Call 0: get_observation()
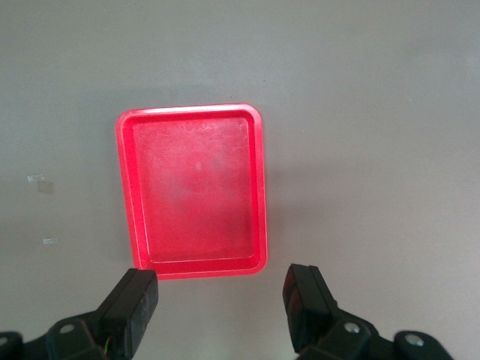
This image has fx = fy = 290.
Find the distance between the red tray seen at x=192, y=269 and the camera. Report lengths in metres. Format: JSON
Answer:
{"estimate_m": 0.586}
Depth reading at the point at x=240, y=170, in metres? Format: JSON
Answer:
{"estimate_m": 0.568}
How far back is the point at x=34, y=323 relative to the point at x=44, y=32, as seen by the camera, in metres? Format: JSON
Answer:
{"estimate_m": 0.113}
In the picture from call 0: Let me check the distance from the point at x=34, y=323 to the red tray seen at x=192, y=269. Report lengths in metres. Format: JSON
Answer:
{"estimate_m": 0.377}
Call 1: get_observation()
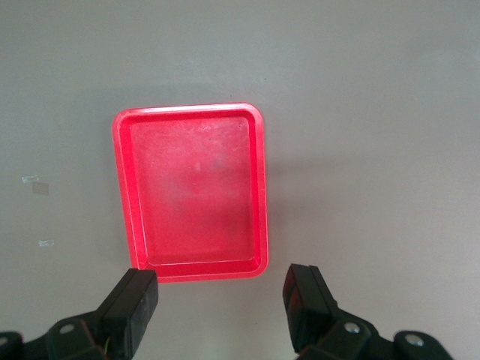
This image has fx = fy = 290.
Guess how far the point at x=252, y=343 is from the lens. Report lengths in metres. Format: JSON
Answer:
{"estimate_m": 0.638}
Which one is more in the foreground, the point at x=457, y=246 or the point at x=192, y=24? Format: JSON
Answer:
{"estimate": "point at x=192, y=24"}
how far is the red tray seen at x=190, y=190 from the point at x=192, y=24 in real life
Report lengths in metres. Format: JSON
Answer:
{"estimate_m": 0.297}
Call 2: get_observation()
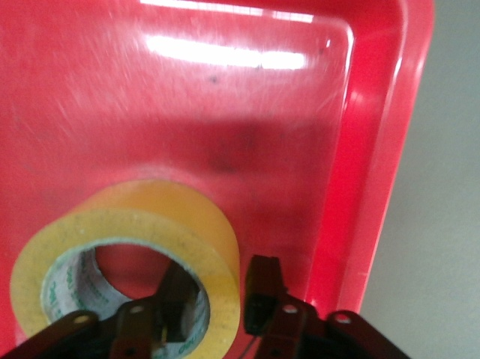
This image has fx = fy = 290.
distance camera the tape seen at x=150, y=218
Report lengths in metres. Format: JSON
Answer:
{"estimate_m": 0.122}
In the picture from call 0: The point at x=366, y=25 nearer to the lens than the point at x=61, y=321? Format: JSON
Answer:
{"estimate": false}
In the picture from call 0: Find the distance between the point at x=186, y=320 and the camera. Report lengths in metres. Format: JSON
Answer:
{"estimate_m": 0.633}
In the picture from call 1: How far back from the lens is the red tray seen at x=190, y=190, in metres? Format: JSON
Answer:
{"estimate_m": 0.560}
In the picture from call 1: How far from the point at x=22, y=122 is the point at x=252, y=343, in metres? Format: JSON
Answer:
{"estimate_m": 0.642}
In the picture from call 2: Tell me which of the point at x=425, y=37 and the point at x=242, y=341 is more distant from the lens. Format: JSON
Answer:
{"estimate": "point at x=242, y=341"}
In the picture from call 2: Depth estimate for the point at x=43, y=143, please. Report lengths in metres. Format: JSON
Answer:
{"estimate_m": 0.167}
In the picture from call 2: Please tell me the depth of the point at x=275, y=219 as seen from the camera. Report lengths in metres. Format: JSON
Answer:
{"estimate_m": 0.182}
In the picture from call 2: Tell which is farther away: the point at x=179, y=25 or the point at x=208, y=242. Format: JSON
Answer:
{"estimate": "point at x=179, y=25"}
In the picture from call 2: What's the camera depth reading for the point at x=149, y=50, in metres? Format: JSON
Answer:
{"estimate_m": 0.154}
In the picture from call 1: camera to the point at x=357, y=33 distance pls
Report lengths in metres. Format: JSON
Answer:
{"estimate_m": 0.507}
